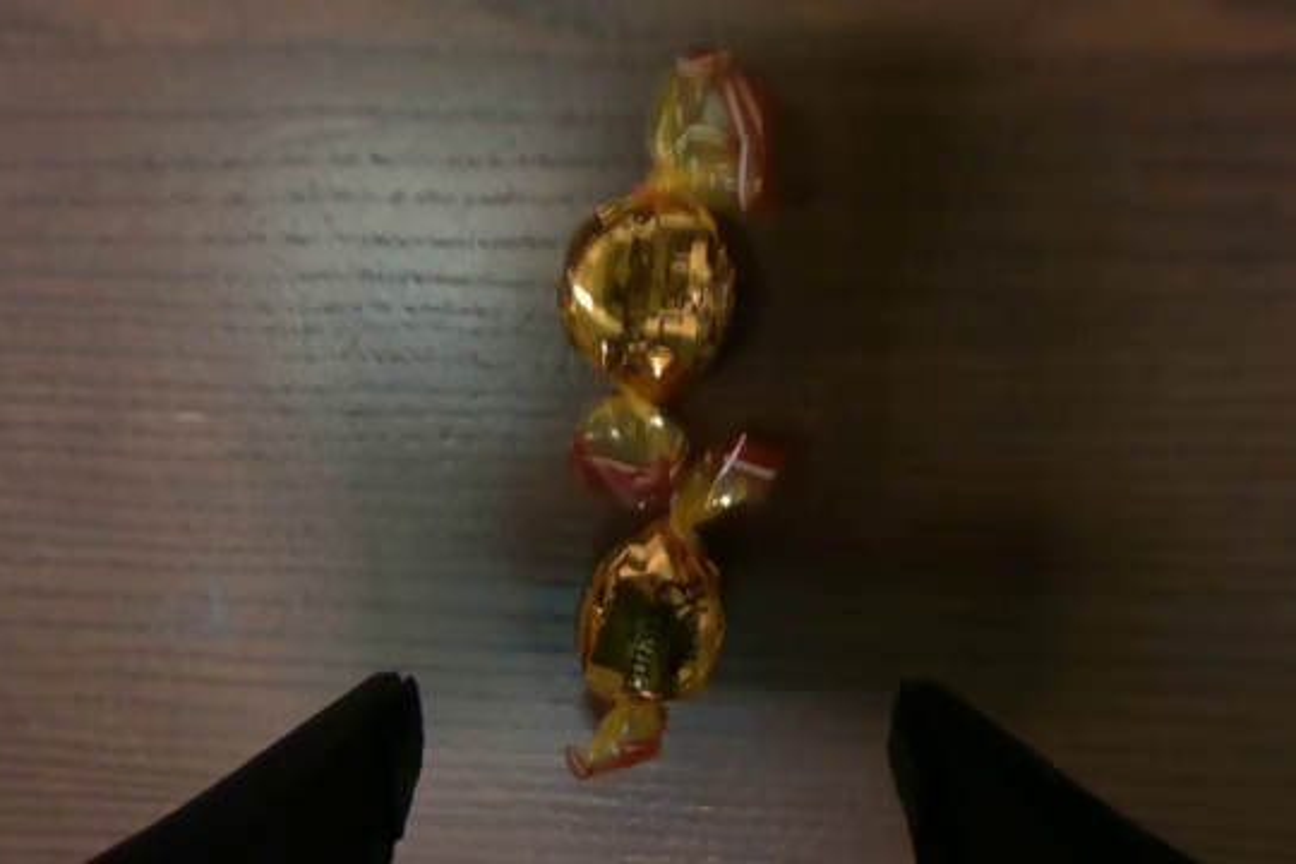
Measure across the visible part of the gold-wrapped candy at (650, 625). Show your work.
Real size ≈ 5.1 cm
Edges: (603, 771), (705, 456)
Apparent size = √((705 − 603)² + (771 − 456)²) = 331 px
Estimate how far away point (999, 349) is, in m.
0.113
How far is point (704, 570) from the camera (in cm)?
11.3
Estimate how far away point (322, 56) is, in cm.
10.5
